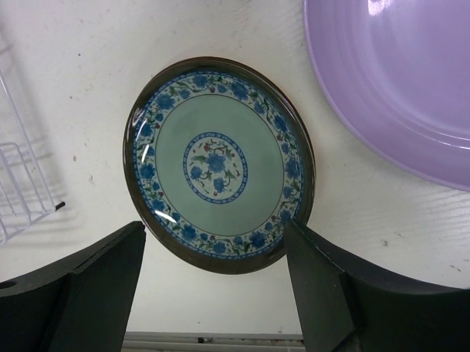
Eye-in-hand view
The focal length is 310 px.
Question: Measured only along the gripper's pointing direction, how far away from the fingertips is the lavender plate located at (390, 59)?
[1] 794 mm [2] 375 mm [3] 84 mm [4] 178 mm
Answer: [3]

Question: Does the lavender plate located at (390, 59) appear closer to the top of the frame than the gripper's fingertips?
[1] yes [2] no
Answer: [1]

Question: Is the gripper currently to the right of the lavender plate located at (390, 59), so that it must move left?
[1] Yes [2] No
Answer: [2]

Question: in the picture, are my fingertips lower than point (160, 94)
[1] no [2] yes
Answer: [2]

